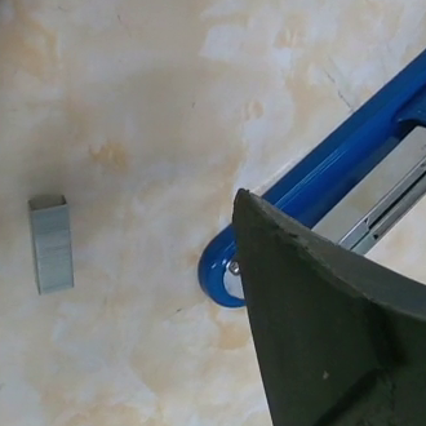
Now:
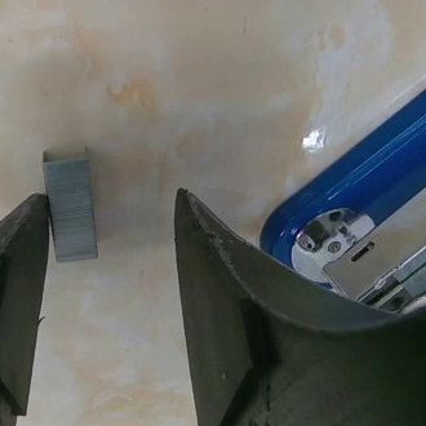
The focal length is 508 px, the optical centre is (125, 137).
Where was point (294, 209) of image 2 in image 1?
[225, 242]
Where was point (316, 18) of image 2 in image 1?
[244, 96]
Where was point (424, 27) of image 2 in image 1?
[314, 104]
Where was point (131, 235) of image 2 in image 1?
[98, 269]
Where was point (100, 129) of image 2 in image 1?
[80, 182]
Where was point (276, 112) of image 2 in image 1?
[214, 166]
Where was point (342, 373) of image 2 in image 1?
on the gripper
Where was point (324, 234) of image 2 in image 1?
hidden
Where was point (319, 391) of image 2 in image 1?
on the gripper
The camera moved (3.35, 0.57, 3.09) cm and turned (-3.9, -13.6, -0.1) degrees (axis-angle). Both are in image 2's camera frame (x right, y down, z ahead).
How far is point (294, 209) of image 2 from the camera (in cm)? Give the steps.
Same point in image 1: (225, 242)
Lens distortion: small
Without the rotation = (225, 242) rotated by (3.9, 13.6, 0.1) degrees = (357, 213)
Parallax in x = 357 - 294 = 63 px
Pixels from centre = 357 - 125 = 232 px
Depth = (focal length × move right - pixels from centre × move ahead) / parallax = (508 × 3.35 - 232 × 3.09) / 63 = (1701.8 - 716.88) / 63 = 984.92 / 63 = 15.6 cm
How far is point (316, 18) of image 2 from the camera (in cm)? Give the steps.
Same point in image 1: (244, 96)
Lens distortion: small
Without the rotation = (244, 96) rotated by (3.9, 13.6, 0.1) degrees = (383, 56)
Parallax in x = 383 - 316 = 67 px
Pixels from centre = 383 - 125 = 258 px
Depth = (focal length × move right - pixels from centre × move ahead) / parallax = (508 × 3.35 - 258 × 3.09) / 67 = (1701.8 - 797.22) / 67 = 904.58 / 67 = 13.5 cm
